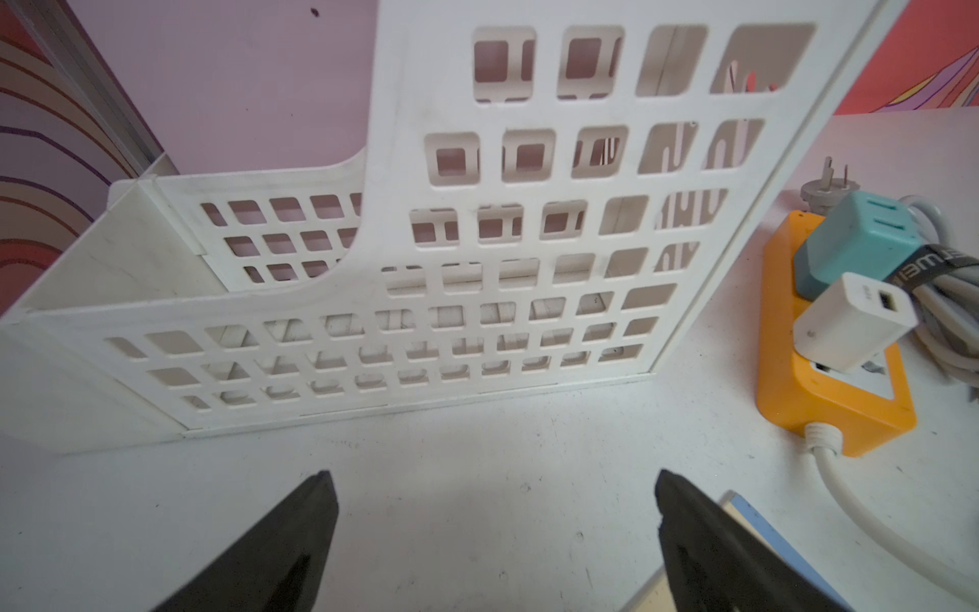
The remaining forward travel before the fingers are even with the teal adapter near (858,238) is 10.3 centimetres.
Aiming the tool tip at the teal adapter near (858,238) without moving forward requires 18.4 centimetres right and 3.7 centimetres up.
To center the white adapter near (853,323) on the tool axis, the gripper moves 16.3 centimetres right and 1.0 centimetres up.
The gap between the jaw tips and the orange socket strip near (836,413) is about 17.4 centimetres.
Counting only the direction the gripper points, the white adapter near (853,323) is ahead of the jaw tips by 7.0 centimetres.
